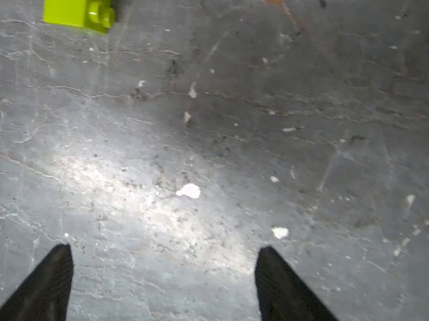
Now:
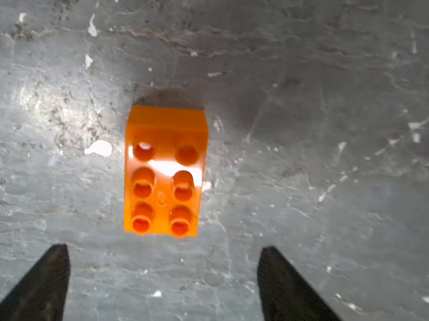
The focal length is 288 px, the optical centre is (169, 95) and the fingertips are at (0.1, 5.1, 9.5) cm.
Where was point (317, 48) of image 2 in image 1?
[376, 110]
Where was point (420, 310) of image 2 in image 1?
out of view
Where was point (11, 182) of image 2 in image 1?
[111, 218]
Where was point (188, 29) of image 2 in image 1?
[268, 93]
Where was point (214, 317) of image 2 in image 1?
out of view
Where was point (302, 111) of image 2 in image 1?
[369, 164]
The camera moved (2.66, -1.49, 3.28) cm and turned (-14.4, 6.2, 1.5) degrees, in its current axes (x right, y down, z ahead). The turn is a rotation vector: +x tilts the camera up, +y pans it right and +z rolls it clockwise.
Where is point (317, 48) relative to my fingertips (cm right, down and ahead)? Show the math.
Same point in image 1: (376, 110)
Lens distortion: small
Corrected for the turn = (376, 110) rotated by (14.4, -6.2, -1.5) degrees = (335, 33)
Disparity in x = 335 - 317 = 18 px
Pixels from centre = 335 - 169 = 166 px
Depth = (focal length · move right - pixels from centre · move ahead) / disparity = (288 · 2.66 - 166 · 3.28) / 18 = (766.08 - 544.48) / 18 = 221.6 / 18 = 12.3 cm
Right of the camera = (x - centre x) · depth / focal length = (317 - 169) · 12.3 / 288 = 6.3 cm
Down from the camera = (y - centre y) · depth / focal length = (48 - 95) · 12.3 / 288 = -2.0 cm
Offset = (right, down, depth) - fingertips = (6.3, -2.0, 12.3) - (0.1, 5.1, 9.5) = (6.2, -7.1, 2.8) cm
Would closing now pinch that exact spot? no
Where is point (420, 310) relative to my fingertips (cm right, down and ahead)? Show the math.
Same point in image 1: out of view, so can't triangulate
Depth by eye ≈ 16.2 cm
Right of the camera ≈ 14.2 cm
Down from the camera ≈ 11.3 cm
Offset = (right, down, depth) - fingertips = (14.2, 11.3, 16.2) - (0.1, 5.1, 9.5) = (14.1, 6.2, 6.7) cm
Would closing now pinch that exact spot? no
